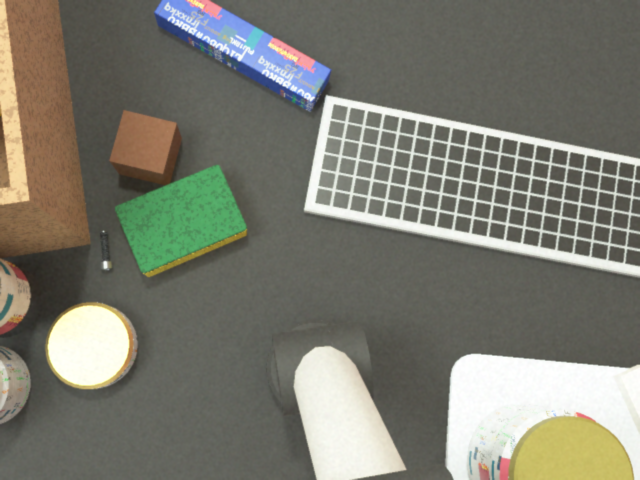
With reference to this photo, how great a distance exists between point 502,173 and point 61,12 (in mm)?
512

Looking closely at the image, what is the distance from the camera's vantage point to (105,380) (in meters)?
0.755

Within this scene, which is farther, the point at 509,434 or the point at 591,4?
the point at 591,4

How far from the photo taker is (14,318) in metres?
0.731

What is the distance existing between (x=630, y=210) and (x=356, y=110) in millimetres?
319

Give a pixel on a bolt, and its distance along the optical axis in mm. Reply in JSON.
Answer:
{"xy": [105, 252], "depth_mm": 801}

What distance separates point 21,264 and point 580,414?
570mm

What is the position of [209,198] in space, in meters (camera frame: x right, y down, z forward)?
(-0.113, -0.042, 0.788)

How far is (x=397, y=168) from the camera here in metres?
0.831

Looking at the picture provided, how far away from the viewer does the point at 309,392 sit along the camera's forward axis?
1.957 ft

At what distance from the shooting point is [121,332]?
76.4cm

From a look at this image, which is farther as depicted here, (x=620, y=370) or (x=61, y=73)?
(x=61, y=73)

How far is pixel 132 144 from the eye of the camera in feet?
2.542

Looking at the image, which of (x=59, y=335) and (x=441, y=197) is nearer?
(x=59, y=335)

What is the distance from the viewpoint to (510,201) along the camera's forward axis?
83.8cm

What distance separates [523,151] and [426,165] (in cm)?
10.9

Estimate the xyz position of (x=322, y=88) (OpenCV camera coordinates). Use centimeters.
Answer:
(0.3, -16.5, 84.1)

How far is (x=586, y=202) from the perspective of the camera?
0.842 m

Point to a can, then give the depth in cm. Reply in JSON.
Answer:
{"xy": [91, 345], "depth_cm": 76.0}
